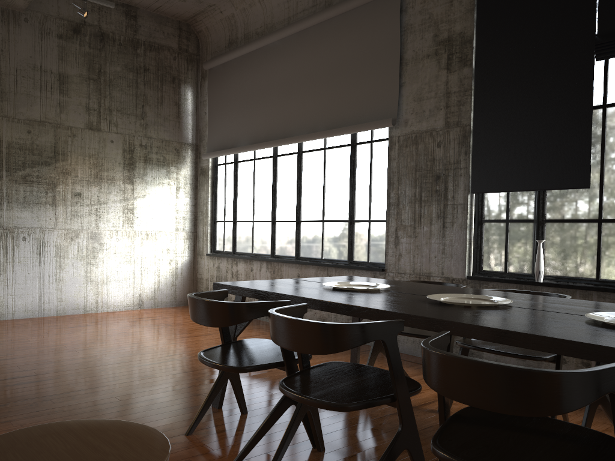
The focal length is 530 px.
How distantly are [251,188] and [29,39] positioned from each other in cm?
404

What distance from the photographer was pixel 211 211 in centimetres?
987

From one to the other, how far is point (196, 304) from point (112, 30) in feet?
23.9

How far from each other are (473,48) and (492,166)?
1310mm

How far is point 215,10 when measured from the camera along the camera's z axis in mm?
9206

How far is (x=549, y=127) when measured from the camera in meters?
5.11

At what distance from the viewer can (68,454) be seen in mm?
1057

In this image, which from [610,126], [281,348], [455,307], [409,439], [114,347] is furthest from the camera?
[114,347]

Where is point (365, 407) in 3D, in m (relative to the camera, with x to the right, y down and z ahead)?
(0.29, 0.80, 2.65)

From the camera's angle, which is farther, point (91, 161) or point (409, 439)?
point (91, 161)

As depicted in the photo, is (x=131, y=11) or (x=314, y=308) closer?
(x=314, y=308)

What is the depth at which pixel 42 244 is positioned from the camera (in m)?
8.35

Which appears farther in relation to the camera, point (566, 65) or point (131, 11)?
point (131, 11)

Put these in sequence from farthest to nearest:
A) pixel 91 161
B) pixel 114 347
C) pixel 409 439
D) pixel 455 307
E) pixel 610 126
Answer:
1. pixel 91 161
2. pixel 114 347
3. pixel 610 126
4. pixel 455 307
5. pixel 409 439

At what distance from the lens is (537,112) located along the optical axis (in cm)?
519

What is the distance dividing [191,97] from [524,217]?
6.78 meters

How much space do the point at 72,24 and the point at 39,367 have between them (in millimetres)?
5808

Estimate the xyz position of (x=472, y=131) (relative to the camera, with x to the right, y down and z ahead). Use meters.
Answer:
(1.78, -1.25, 5.73)

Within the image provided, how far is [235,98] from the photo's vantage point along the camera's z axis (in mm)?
9090

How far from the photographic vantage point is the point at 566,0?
4.99 metres

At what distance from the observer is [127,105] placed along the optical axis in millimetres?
9147

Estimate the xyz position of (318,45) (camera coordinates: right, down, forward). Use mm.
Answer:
(156, -2840, 7469)

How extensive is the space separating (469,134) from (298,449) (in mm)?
3849
